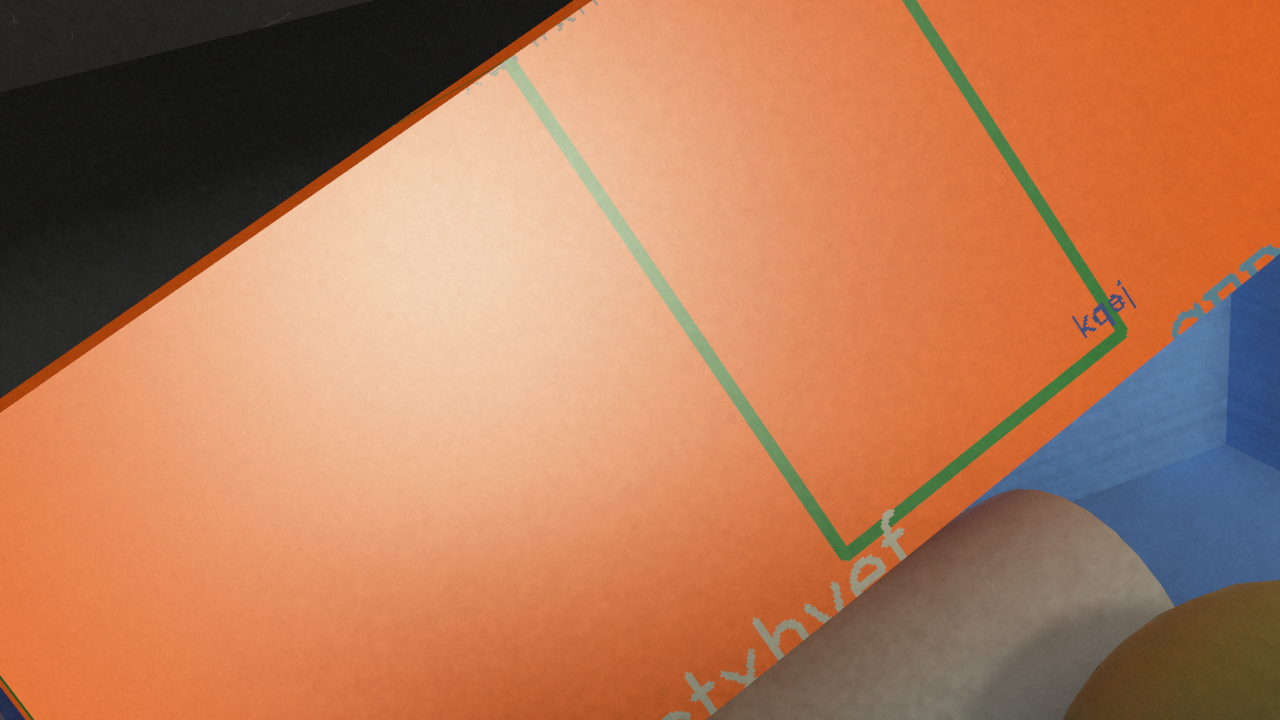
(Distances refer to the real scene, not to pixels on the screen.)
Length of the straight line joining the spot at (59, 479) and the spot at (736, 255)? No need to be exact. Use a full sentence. The distance of the spot at (59, 479) from the spot at (736, 255) is about 0.09 m.
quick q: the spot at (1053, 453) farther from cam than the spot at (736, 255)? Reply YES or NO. YES.
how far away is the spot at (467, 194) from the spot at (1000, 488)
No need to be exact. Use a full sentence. Taking depth into account, the spot at (1000, 488) and the spot at (467, 194) are 0.22 m apart.
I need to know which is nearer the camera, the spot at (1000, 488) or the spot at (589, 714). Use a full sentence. Depth-wise, of the spot at (1000, 488) and the spot at (589, 714), the nearer is the spot at (589, 714).
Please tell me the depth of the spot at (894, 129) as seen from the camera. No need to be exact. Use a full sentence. The range from the camera to the spot at (894, 129) is 0.29 m.
